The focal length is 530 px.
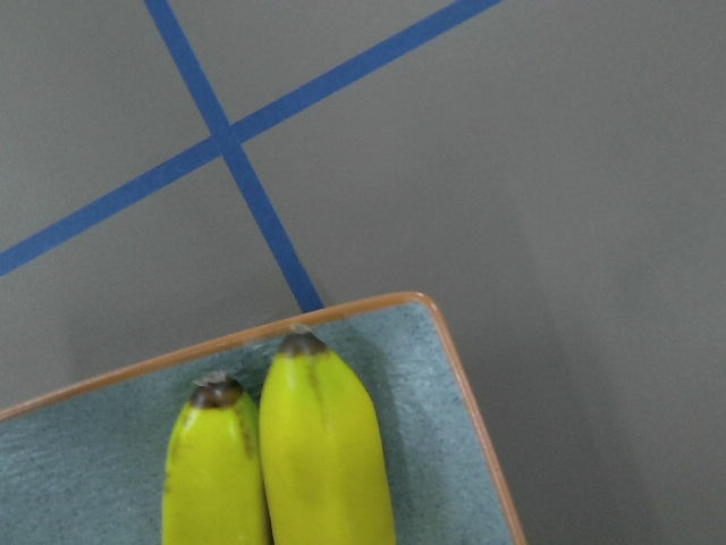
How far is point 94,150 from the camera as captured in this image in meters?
0.250

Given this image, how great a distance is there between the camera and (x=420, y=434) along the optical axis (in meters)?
0.184

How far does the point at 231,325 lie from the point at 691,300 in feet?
0.675

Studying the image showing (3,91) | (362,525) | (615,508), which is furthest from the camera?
(3,91)

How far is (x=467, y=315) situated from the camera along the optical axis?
237mm

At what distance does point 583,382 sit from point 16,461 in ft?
0.752

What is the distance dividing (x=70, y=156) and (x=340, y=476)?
0.649ft

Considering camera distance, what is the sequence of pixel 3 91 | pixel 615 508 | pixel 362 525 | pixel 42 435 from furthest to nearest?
pixel 3 91, pixel 615 508, pixel 42 435, pixel 362 525

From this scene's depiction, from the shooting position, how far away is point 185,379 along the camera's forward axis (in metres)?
0.188

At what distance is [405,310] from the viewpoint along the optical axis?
6.84 inches

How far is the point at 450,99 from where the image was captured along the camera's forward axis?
0.787 feet

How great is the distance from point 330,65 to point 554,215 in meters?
0.123

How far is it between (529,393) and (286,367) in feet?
0.396

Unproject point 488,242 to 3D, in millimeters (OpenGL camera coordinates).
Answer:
(56, 15, -237)

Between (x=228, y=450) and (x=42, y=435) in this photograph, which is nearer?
(x=228, y=450)

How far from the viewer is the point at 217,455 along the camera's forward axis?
16.9 cm

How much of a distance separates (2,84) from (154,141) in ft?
0.270

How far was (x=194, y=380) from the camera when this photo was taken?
0.188 metres

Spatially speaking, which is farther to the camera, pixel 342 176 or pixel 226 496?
pixel 342 176

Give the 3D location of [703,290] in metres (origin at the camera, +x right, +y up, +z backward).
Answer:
(0.150, -0.007, -0.231)

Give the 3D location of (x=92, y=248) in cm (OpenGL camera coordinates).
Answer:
(-12.8, 1.3, -24.9)

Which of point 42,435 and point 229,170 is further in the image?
point 229,170

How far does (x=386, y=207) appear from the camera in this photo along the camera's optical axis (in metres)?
0.240
